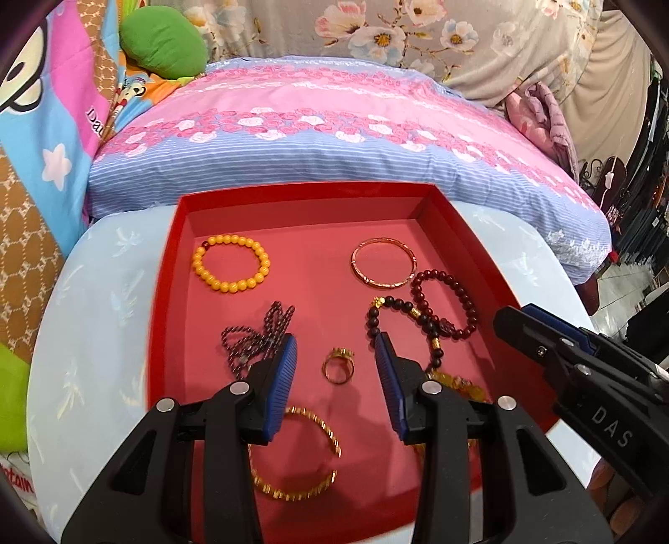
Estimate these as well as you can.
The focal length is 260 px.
The estimated depth of point (504, 353) from the camera is 16.3cm.
Taking depth into account, point (529, 347) and point (253, 213) are 22.1cm apart.
Point (314, 313) lies at a distance from point (287, 367) of about 8.6cm.
Point (490, 258) appears at a camera distance of 17.9cm.
In the comparison between point (253, 213) and point (529, 347), the closer to the camera is point (529, 347).
From where the picture was taken, point (385, 262) is about 22.6cm away.
